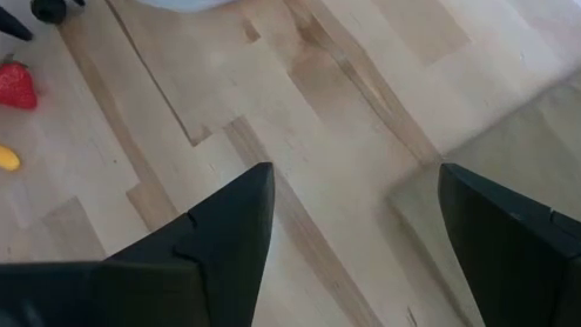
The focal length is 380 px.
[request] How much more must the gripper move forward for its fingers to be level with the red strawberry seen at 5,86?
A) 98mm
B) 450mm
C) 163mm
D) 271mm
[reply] C
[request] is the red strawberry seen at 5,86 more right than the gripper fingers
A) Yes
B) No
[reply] B
